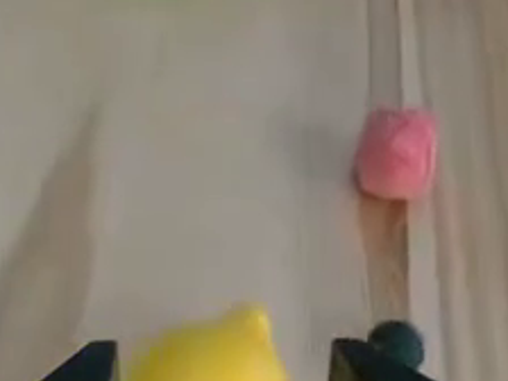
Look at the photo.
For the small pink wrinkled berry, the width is 0.9 inches.
